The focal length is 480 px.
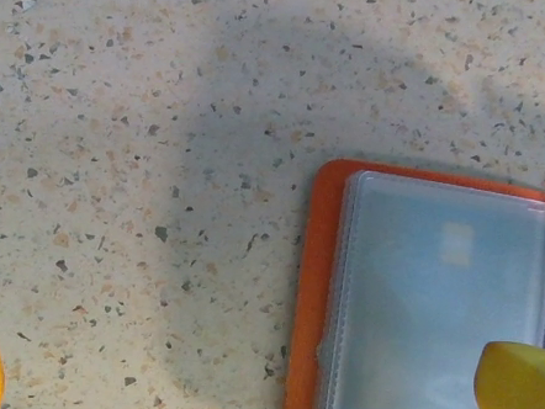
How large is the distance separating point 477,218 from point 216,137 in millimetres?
73

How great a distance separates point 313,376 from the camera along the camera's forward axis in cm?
13.2

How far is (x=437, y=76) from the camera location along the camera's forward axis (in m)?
0.147

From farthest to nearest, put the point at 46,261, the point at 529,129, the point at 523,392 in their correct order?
1. the point at 529,129
2. the point at 46,261
3. the point at 523,392

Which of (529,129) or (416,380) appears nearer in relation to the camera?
(416,380)

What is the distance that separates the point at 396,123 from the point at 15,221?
111 mm

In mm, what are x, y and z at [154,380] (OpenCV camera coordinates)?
(-32, 47, 127)

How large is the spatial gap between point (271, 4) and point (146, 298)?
0.301ft

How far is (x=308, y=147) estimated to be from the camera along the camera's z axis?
0.139 meters

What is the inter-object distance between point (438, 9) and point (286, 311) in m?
0.101

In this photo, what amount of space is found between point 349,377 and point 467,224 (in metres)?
0.050

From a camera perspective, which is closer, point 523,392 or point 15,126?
point 523,392

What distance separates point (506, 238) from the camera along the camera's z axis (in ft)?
0.432

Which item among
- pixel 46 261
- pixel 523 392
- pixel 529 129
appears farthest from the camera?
pixel 529 129

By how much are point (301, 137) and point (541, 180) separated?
0.074 m

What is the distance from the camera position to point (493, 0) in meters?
0.152

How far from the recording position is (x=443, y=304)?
4.97 inches

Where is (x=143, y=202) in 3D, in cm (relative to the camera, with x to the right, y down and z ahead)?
(-3.6, -0.1, 13.0)

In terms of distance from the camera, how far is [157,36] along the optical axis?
0.133 m

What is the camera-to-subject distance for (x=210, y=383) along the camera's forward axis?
0.425 feet

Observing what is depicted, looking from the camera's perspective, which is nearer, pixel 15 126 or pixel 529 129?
pixel 15 126

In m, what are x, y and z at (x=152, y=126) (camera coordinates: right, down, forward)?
(-0.034, -0.022, 0.132)

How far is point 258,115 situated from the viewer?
0.137 metres
